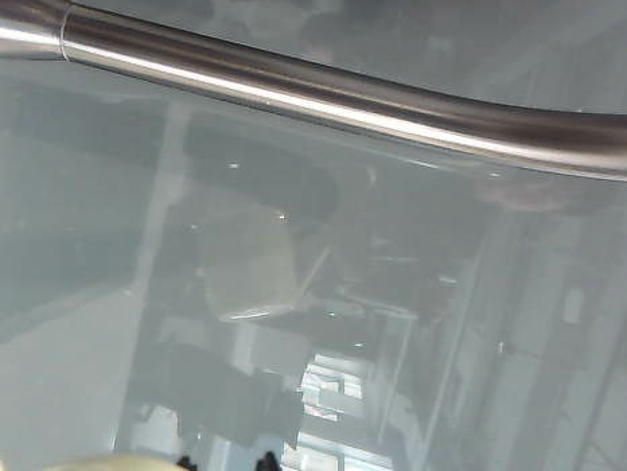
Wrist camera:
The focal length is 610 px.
Measured from the camera, the closer of the spot at pixel 412,141 and the spot at pixel 525,364 is the spot at pixel 412,141.
The spot at pixel 588,409 sits 350 millimeters from the camera.
The scene depth at the spot at pixel 125,0 is 329 millimeters.
